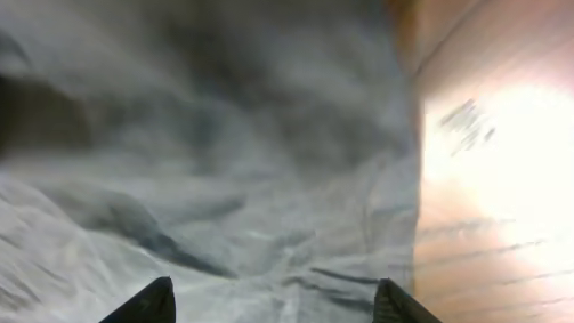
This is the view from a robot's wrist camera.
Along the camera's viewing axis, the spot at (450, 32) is 0.101 metres out.
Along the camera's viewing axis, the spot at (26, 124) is 0.185 metres out.
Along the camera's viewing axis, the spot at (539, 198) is 0.122 metres out.
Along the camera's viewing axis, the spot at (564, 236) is 0.128 metres out.
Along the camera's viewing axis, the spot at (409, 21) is 0.103 metres out.
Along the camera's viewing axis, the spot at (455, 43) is 0.102 metres out.
